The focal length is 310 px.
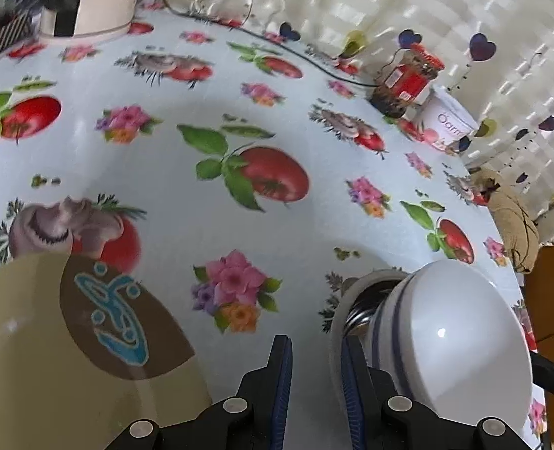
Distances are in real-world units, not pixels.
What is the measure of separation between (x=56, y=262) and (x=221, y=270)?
10.3 cm

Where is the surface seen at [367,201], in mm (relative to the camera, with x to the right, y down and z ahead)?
(89, -25, 301)

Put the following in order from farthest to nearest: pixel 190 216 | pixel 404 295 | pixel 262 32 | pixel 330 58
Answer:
pixel 330 58 > pixel 262 32 > pixel 190 216 > pixel 404 295

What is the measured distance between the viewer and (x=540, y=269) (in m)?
0.775

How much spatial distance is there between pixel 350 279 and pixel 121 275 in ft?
0.544

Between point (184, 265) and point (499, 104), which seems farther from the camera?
point (499, 104)

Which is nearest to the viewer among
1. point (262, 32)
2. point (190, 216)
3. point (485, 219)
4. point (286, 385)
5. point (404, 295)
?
point (286, 385)

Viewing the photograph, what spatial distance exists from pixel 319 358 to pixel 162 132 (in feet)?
0.713

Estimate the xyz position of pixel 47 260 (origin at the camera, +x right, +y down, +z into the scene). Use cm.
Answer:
(-11.6, 1.3, 12.3)

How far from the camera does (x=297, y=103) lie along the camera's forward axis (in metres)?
0.368

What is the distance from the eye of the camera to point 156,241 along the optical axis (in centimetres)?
18.8

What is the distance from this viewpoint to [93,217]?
0.179m

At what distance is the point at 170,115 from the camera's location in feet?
0.865

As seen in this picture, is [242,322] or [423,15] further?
[423,15]

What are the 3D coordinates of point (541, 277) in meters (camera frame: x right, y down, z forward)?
(0.903, 0.148, 0.765)

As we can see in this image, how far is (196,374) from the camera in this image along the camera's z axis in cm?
12.1

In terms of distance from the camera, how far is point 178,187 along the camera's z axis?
220mm

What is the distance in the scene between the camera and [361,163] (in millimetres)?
340

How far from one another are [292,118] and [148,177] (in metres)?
0.187

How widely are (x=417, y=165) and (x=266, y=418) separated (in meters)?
0.421

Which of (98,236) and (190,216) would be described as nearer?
(98,236)

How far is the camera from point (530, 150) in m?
0.640

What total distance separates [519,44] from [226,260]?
638 millimetres
